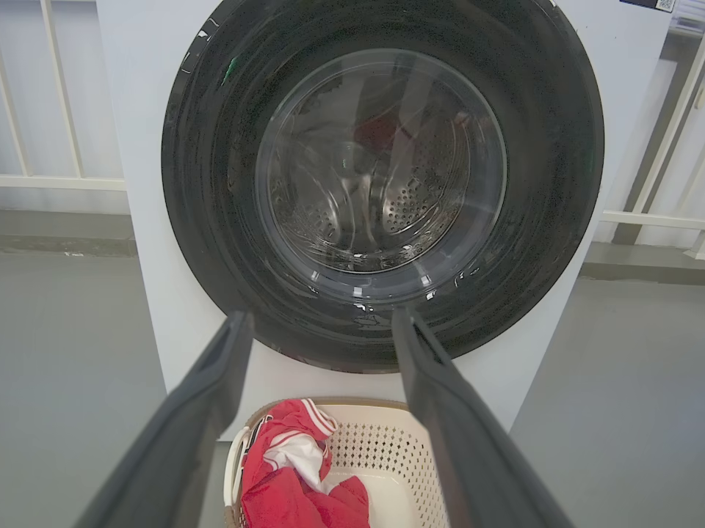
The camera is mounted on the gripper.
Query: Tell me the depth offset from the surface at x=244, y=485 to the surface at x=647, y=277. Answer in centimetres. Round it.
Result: 85 cm.
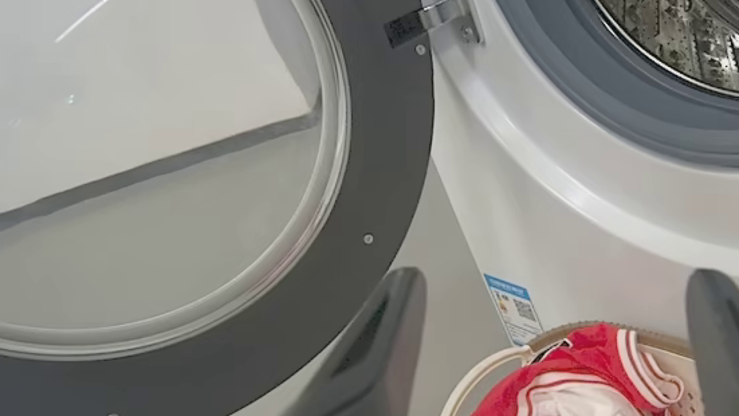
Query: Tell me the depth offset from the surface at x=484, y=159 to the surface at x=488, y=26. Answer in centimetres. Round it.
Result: -9 cm.
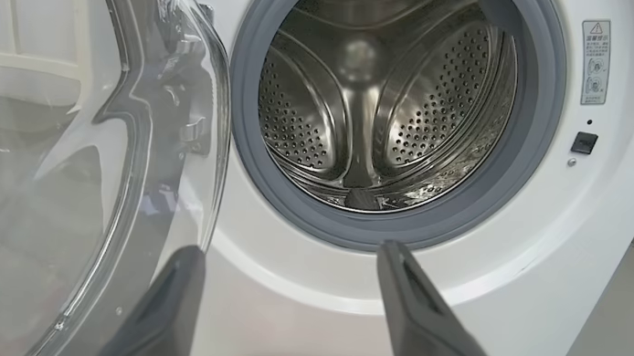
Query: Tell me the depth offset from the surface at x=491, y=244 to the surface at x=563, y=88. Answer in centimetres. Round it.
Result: -7 cm.
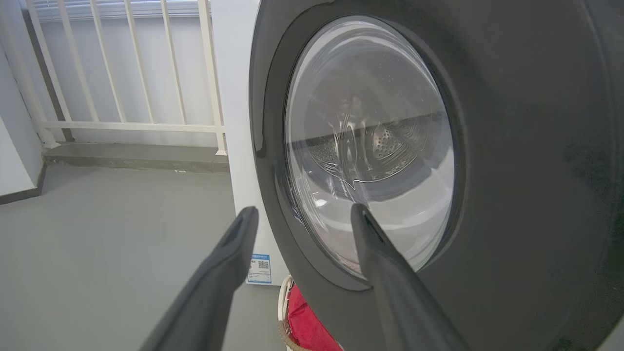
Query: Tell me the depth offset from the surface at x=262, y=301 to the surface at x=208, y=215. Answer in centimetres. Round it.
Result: 33 cm.
